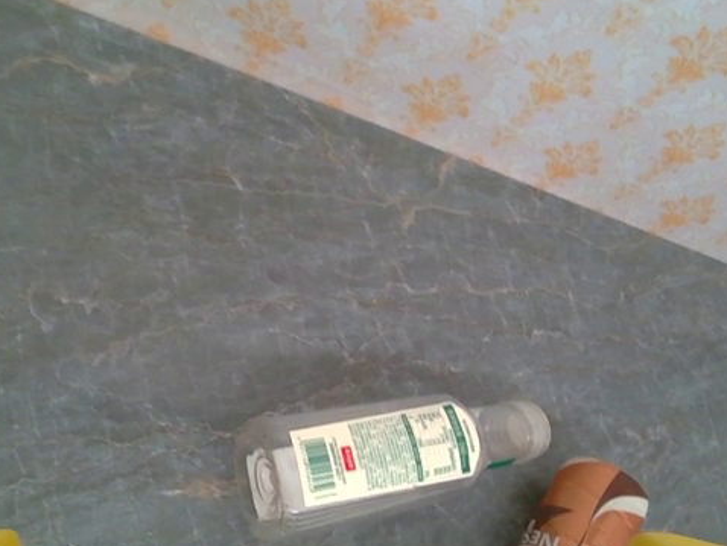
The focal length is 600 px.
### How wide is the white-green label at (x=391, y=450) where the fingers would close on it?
4.1 cm

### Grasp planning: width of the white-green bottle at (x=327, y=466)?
5.8 cm

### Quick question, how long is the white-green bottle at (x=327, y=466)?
20.0 cm

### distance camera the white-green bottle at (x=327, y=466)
29.3 cm

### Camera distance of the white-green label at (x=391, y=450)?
31.3 cm

